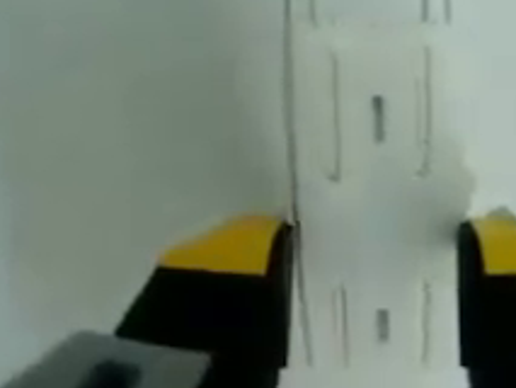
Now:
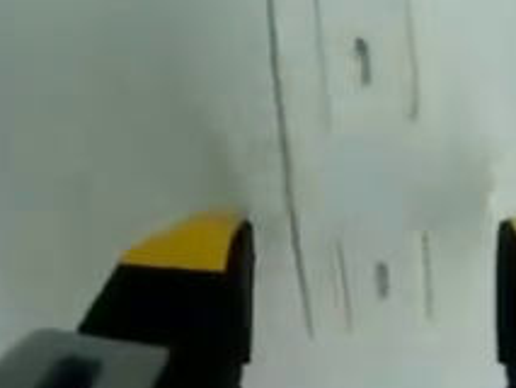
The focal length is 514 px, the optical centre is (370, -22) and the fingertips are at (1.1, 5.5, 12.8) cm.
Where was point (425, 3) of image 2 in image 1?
[444, 58]
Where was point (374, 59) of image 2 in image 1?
[389, 117]
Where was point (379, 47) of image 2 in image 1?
[395, 105]
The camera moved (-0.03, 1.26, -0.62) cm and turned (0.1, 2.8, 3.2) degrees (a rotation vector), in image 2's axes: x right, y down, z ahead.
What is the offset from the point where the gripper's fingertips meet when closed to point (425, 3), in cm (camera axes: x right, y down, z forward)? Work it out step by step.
In image 1: (444, 58)
Lens distortion: small
Corrected for the turn = (444, 58) rotated by (-0.1, -2.8, -3.2) degrees = (423, 55)
Parallax in y = 55 − 3 = 52 px
Pixels from centre = 55 − (-22) = 77 px
Depth = (focal length × move down − pixels from centre × move ahead) / parallax = (514 × 1.26 − 77 × (-0.62)) / 52 = (647.64 − (-47.74)) / 52 = 695.38 / 52 = 13.4 cm
Right of the camera = (x − centre x) × depth / focal length = (425 − 370) × 13.4 / 514 = 1.4 cm
Down from the camera = (y − centre y) × depth / focal length = (3 − (-22)) × 13.4 / 514 = 0.7 cm
From the fingertips = (right, down, depth) − fingertips = (1.4, 0.7, 13.4) − (1.1, 5.5, 12.8) = (0.3, -4.8, 0.6) cm
Between the fingers? no
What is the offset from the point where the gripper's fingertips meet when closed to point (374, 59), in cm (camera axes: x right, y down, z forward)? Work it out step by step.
In image 1: (389, 117)
Lens distortion: small
Corrected for the turn = (389, 117) rotated by (-0.1, -2.8, -3.2) degrees = (372, 117)
Parallax in y = 117 − 59 = 58 px
Pixels from centre = 117 − (-22) = 139 px
Depth = (focal length × move down − pixels from centre × move ahead) / parallax = (514 × 1.26 − 139 × (-0.62)) / 58 = (647.64 − (-86.18)) / 58 = 733.82 / 58 = 12.7 cm
Right of the camera = (x − centre x) × depth / focal length = (374 − 370) × 12.7 / 514 = 0.1 cm
Down from the camera = (y − centre y) × depth / focal length = (59 − (-22)) × 12.7 / 514 = 2.0 cm
From the fingertips = (right, down, depth) − fingertips = (0.1, 2.0, 12.7) − (1.1, 5.5, 12.8) = (-1.0, -3.5, -0.1) cm
Between the fingers? no
